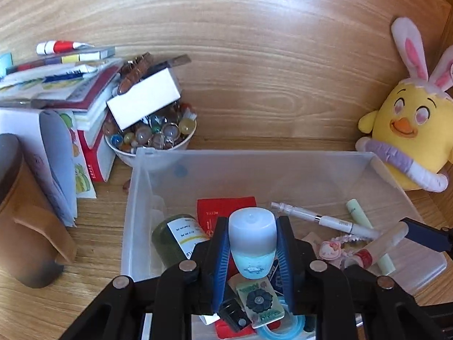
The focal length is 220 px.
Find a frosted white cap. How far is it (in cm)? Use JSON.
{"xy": [253, 226], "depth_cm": 10.9}
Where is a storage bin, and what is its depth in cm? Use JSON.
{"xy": [167, 182], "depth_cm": 19.4}
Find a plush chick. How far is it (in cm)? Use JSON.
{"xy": [414, 129], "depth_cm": 25.4}
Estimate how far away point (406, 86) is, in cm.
27.0
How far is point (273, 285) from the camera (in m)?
0.162
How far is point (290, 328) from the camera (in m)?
0.141
